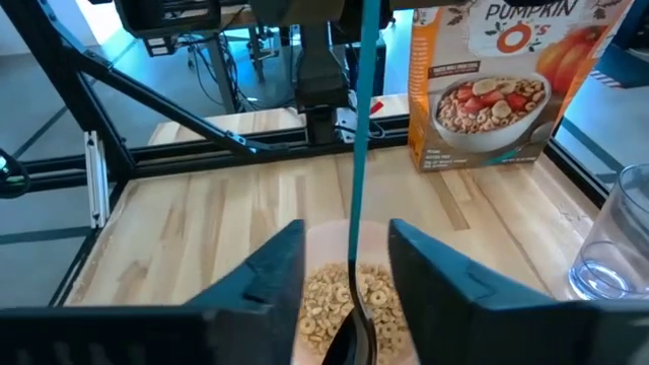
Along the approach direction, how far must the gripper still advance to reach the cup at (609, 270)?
0.178m
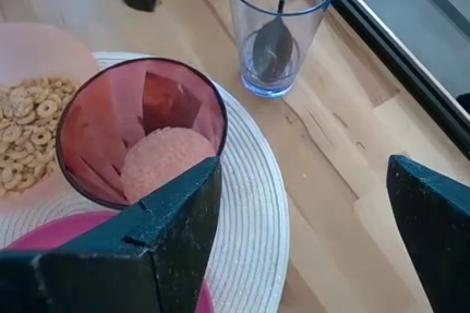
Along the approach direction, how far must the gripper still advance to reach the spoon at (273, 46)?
0.199m
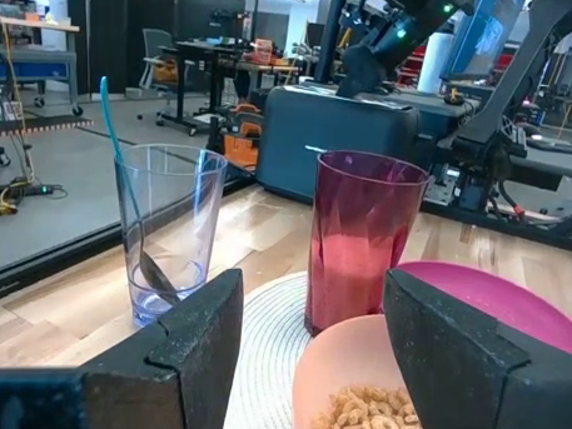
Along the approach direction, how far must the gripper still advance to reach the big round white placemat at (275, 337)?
0.203m
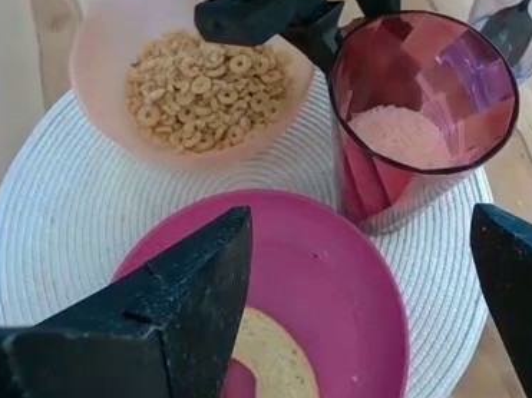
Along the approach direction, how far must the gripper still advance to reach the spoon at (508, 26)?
0.232m
